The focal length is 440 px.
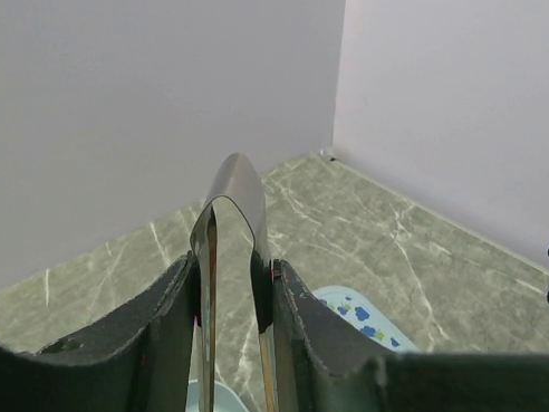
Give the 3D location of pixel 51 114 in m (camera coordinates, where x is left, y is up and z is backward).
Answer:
(0.245, 0.101, -0.469)

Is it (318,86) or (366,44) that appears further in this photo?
(318,86)

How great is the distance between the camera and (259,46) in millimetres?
616

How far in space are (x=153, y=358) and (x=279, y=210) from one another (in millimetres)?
568

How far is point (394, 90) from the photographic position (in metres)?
0.68

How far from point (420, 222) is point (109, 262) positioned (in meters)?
0.43

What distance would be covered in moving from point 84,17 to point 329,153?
19.43 inches

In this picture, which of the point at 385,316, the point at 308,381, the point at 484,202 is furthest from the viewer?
the point at 484,202

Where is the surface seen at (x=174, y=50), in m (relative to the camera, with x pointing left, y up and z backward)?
(0.123, 0.190, -0.533)

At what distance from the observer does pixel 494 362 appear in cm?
3.4

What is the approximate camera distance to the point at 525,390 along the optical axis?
0.03 metres

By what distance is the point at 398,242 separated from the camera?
1.951 ft

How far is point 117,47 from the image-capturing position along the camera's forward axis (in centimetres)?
48.5

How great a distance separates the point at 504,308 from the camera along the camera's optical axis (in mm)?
503

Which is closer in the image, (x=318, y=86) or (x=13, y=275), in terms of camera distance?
(x=13, y=275)

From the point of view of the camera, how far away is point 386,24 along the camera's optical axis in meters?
0.65

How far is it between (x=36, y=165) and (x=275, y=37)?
36.3 centimetres

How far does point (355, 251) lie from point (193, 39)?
340 millimetres

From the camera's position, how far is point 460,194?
25.99 inches

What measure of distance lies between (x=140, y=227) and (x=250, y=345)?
0.26 metres

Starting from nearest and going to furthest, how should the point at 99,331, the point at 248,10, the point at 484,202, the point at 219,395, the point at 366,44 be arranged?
the point at 99,331, the point at 219,395, the point at 248,10, the point at 484,202, the point at 366,44

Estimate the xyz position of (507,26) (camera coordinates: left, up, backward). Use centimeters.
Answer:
(-27.4, 21.2, -52.8)

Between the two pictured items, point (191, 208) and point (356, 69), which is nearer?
point (191, 208)
